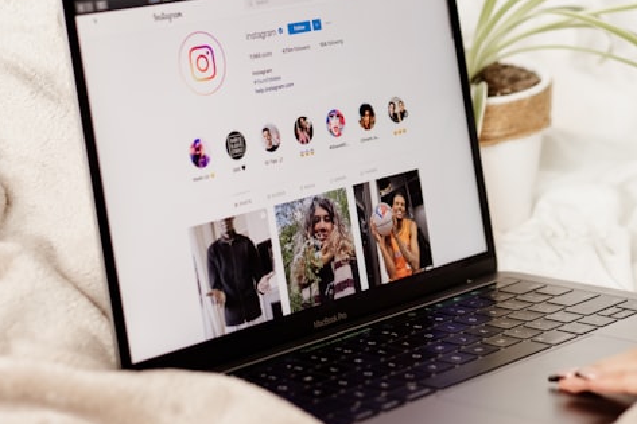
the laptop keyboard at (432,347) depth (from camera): 34.7 inches
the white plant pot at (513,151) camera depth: 44.0 inches
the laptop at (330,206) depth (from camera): 36.7 inches
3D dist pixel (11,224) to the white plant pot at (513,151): 13.5 inches
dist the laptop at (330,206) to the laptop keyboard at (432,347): 3.9 inches
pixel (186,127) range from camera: 34.9 inches
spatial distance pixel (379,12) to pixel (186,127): 5.9 inches
